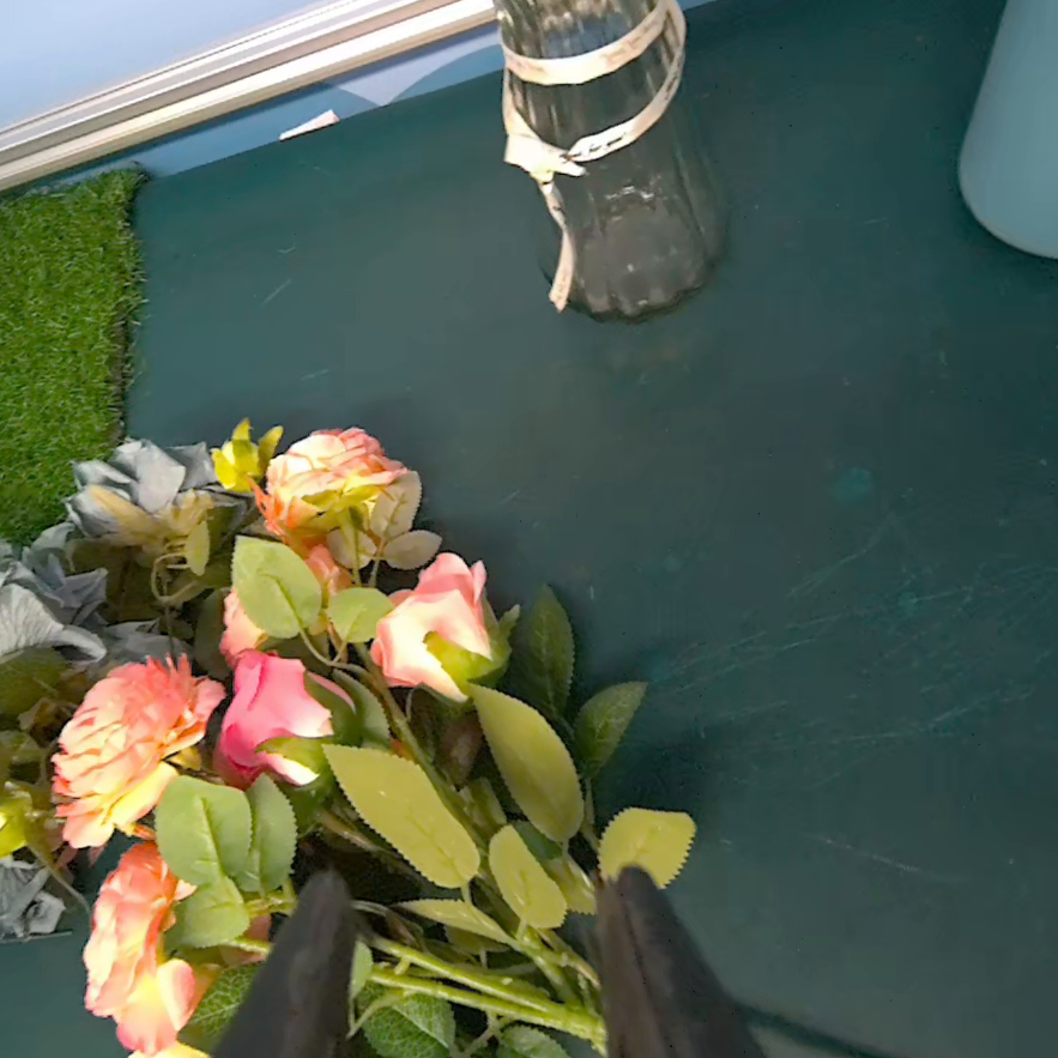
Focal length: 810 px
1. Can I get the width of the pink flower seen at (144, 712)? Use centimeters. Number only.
5
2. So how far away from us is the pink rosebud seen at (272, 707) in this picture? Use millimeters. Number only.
339
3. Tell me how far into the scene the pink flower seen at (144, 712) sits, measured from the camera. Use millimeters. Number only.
324
